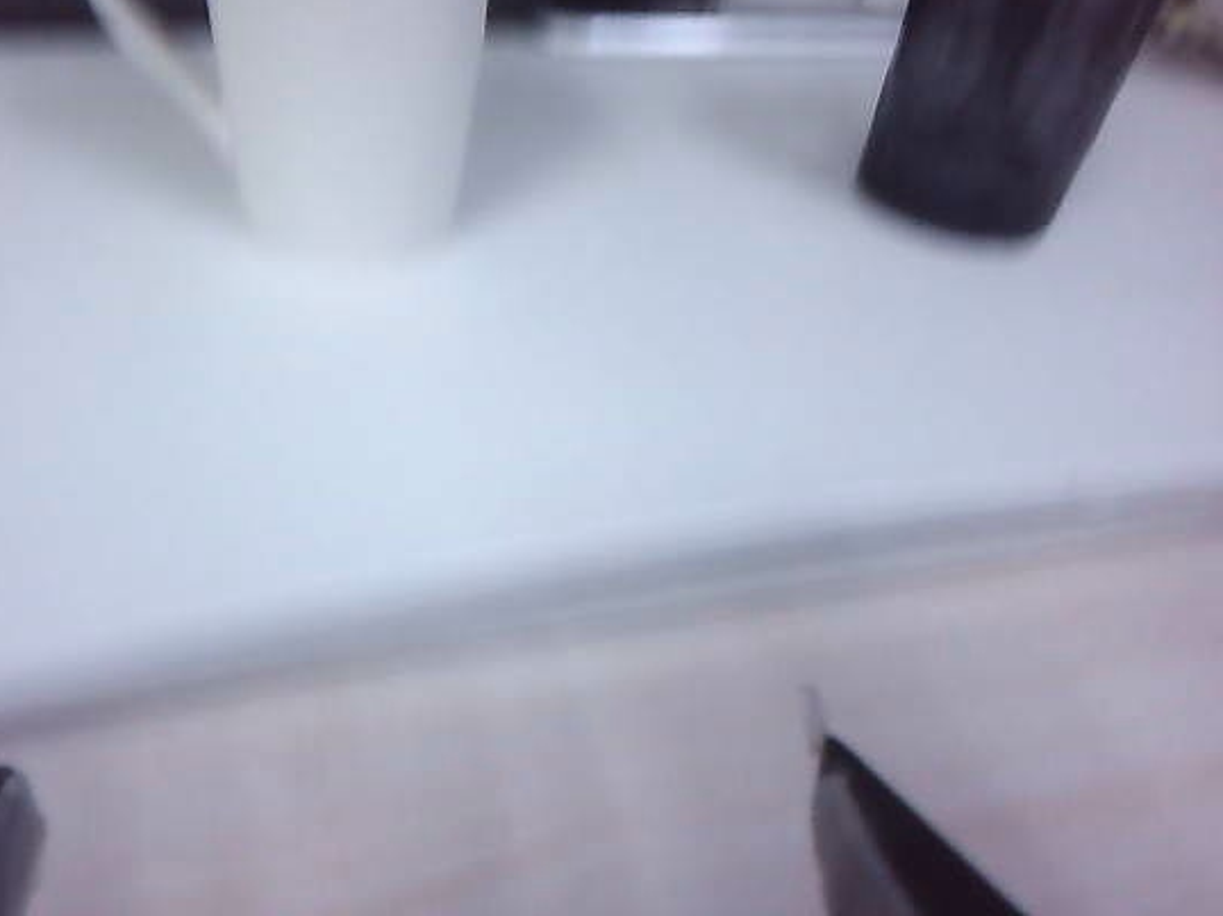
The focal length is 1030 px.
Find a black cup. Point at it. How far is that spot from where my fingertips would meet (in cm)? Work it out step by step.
Where the fingertips would meet: at (413, 786), depth ≈ 9.5 cm
Black cup: at (1028, 23), depth ≈ 32.5 cm
Ahead = object depth - fingertip depth = 32.5 - 9.5 = 23.0 cm
Right of the fingertips ≈ 17.0 cm
Down from the fingertips ≈ -14.7 cm
Straight-line distance = √(ahead² + right² + down²) = √(23.0² + 17.0² + (-14.7)²) = 32.2 cm
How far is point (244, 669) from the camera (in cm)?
21.8
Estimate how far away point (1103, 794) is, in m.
0.205
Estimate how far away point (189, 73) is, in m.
0.322
